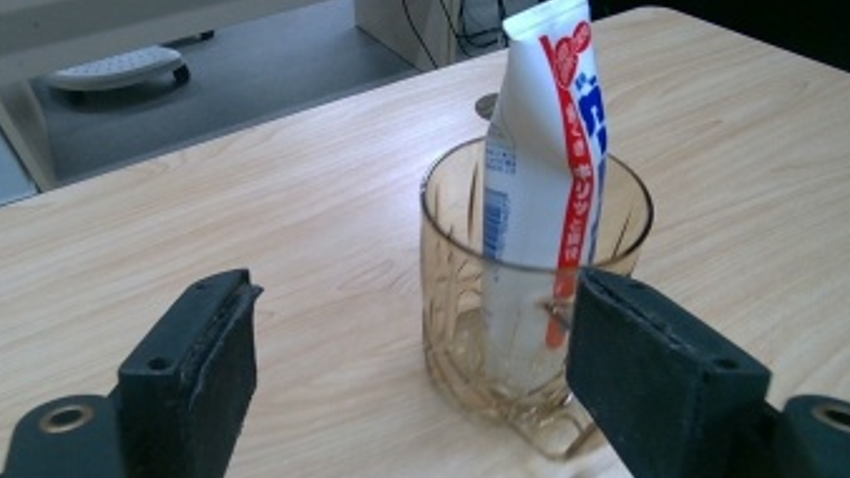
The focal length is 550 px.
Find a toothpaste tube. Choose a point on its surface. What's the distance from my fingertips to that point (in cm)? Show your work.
Where the fingertips would meet: pixel (401, 313), depth ≈ 11.4 cm
Toothpaste tube: pixel (544, 142), depth ≈ 16.4 cm
Forward = object depth − fingertip depth = 16.4 − 11.4 = 5.0 cm
Right of the fingertips ≈ 4.8 cm
Down from the fingertips ≈ -4.8 cm
Distance = √(forward² + right² + down²) = √(5.0² + 4.8² + (-4.8)²) = 8.4 cm
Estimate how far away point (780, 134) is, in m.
0.371
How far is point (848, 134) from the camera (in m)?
0.366
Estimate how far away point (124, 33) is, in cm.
124.6
